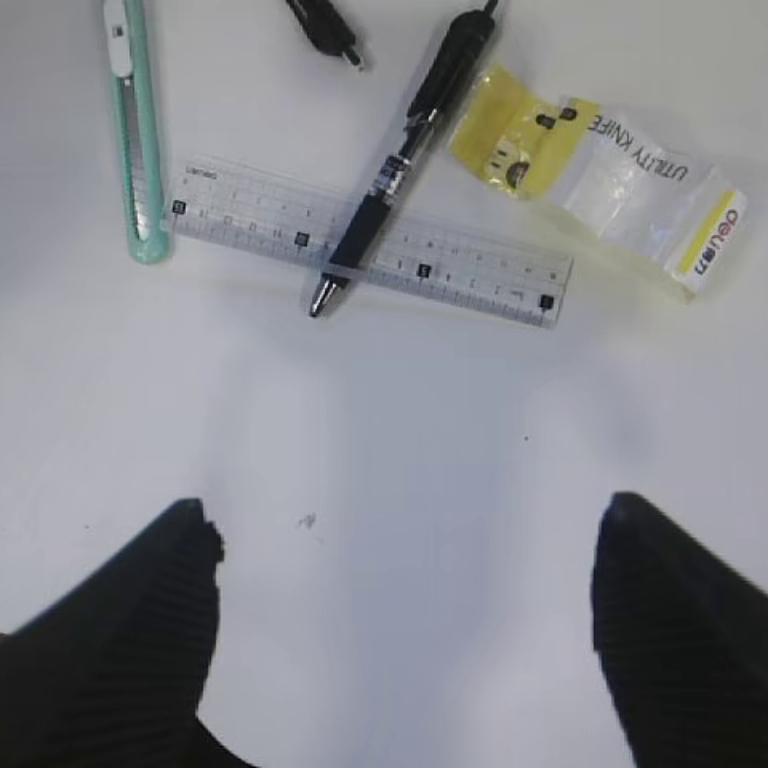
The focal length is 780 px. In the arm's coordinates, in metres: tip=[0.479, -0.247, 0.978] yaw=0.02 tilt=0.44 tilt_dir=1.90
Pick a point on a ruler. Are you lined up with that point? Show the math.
Ruler: pixel (373, 264)
Where the gripper would land: (459, 414)
Error right in the picture ~ -0.035 m
Error up in the picture ~ 0.061 m
Picture right, in the arm's axes = (cos(yaw), sin(yaw)) = (cos(0.02), sin(0.02)) = (1.000, 0.020)
Picture up, in the arm's axes = (-sin(yaw), cos(yaw)) = (-0.020, 1.000)
Move = error right * picture right + error up * picture up = -0.035 * (1.000, 0.020) + 0.061 * (-0.020, 1.000) = (-0.036, 0.060) m
Target = tip + move = (0.479, -0.247) + (-0.036, 0.060) = (0.443, -0.187) m
Length of the move = sqrt((-0.036)**2 + 0.060**2) = 0.070 m
Lined up (within 0.02 m)? 0.070 >= 0.02, so no
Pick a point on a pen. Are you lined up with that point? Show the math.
Pen: pixel (400, 160)
Where the gripper would land: (459, 414)
Error right in the picture ~ -0.023 m
Error up in the picture ~ 0.101 m
Picture right, in the arm's axes = (cos(yaw), sin(yaw)) = (cos(0.02), sin(0.02)) = (1.000, 0.020)
Picture up, in the arm's axes = (-sin(yaw), cos(yaw)) = (-0.020, 1.000)
Move = error right * picture right + error up * picture up = -0.023 * (1.000, 0.020) + 0.101 * (-0.020, 1.000) = (-0.025, 0.101) m
Target = tip + move = (0.479, -0.247) + (-0.025, 0.101) = (0.454, -0.146) m
Length of the move = sqrt((-0.025)**2 + 0.101**2) = 0.104 m
Lined up (within 0.02 m)? 0.104 >= 0.02, so no
